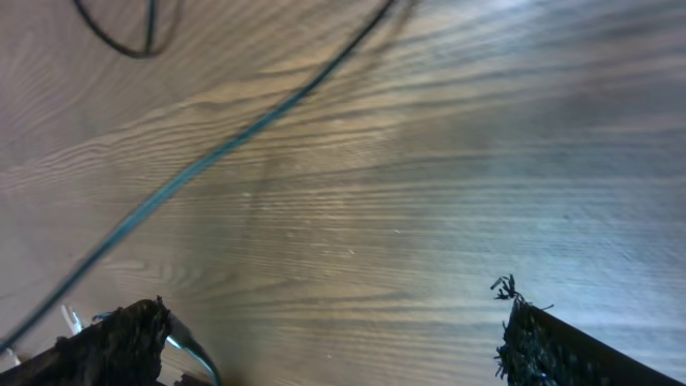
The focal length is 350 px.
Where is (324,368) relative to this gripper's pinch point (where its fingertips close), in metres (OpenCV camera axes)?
(-0.014, 0.130, 0.228)

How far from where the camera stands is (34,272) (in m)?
0.726

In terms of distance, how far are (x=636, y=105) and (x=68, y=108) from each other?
49.7cm

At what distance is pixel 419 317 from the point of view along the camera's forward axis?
0.237 metres

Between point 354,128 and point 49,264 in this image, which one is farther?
point 49,264

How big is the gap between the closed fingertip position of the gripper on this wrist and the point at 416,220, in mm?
123

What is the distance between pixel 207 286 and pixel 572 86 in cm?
37.0

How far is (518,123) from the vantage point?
0.522ft

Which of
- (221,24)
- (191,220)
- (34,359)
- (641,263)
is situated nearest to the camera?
(34,359)

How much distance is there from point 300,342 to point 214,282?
0.371ft

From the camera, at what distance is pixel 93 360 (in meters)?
0.067

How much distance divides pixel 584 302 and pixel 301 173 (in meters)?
0.179

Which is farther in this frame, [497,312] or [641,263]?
[497,312]

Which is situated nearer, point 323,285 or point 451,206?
point 451,206

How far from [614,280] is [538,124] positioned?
0.084 m

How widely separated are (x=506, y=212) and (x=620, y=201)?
0.047 m

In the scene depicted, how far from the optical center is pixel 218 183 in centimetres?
29.6

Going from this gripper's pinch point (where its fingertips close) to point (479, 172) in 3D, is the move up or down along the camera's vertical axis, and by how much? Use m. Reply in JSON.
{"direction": "up", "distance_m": 0.045}

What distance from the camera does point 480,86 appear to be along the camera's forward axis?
0.161m

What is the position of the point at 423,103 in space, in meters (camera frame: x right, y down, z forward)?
(0.043, -0.045, 0.178)

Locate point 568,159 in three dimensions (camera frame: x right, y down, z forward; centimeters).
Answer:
(10.2, -1.4, 15.4)

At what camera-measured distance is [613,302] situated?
0.168 metres

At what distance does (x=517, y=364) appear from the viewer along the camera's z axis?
9.1 centimetres

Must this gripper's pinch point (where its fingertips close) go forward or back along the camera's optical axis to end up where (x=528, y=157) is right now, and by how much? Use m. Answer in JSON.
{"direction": "forward", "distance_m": 0.068}

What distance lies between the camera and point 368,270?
245 millimetres

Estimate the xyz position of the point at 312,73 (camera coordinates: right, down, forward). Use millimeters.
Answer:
(-16, -70, 206)

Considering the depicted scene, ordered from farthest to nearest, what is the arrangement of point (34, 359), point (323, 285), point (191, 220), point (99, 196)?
point (99, 196), point (191, 220), point (323, 285), point (34, 359)
